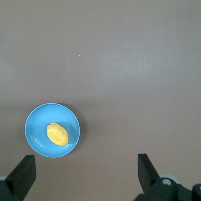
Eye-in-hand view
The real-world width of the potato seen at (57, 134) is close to 0.061 m.
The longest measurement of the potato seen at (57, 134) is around 0.090 m.
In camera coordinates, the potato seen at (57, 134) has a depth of 0.584 m.
